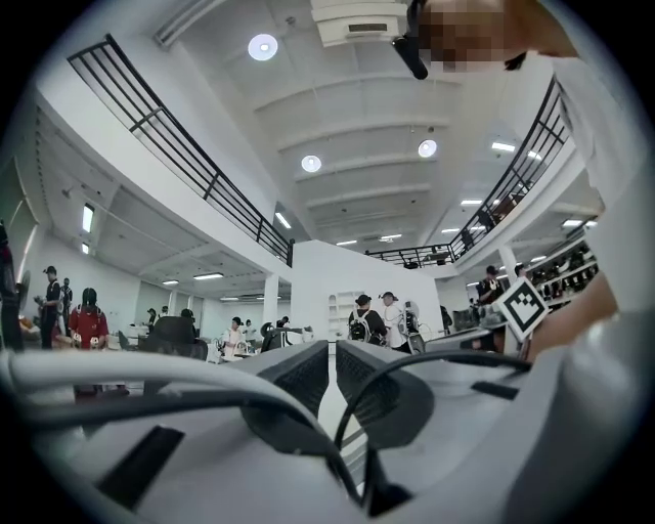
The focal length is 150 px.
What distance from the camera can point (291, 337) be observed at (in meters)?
2.738

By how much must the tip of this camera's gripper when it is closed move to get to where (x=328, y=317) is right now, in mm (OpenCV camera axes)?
(-45, 1405, 3719)

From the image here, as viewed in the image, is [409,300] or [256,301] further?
[256,301]

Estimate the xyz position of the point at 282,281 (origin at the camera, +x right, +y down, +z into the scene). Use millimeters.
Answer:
(-1336, 596, 4304)

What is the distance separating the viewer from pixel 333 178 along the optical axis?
18.089ft

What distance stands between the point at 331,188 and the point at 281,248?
3.160 metres

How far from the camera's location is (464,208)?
6067 mm

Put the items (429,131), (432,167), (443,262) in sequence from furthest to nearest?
(443,262), (432,167), (429,131)

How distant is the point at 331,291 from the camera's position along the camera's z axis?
4093mm

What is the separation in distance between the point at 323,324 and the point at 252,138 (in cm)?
525.4

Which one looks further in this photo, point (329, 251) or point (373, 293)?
point (329, 251)

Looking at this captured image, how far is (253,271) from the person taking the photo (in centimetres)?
408.3

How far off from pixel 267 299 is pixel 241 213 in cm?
203.4

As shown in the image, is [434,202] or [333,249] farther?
[434,202]

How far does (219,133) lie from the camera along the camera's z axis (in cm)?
222.0

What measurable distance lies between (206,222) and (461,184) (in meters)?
8.758

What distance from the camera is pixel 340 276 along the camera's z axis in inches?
165.75

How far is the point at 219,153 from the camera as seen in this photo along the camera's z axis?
2336 millimetres

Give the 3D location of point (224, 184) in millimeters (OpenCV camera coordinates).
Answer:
(-2083, -1527, 2536)

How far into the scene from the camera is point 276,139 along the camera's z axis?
4004 mm

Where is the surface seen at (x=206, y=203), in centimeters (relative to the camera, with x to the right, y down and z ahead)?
(-189.1, -89.5, 191.4)

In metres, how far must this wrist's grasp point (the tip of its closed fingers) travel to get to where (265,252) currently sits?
3.627

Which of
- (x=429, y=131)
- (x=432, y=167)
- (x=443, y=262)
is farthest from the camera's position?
(x=443, y=262)

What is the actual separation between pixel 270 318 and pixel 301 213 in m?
4.359

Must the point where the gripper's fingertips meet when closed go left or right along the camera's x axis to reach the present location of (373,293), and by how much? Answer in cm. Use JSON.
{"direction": "right", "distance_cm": 112.8}

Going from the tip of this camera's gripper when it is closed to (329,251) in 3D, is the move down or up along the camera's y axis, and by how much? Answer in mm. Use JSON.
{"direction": "up", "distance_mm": 355}

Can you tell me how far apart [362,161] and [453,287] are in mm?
6841
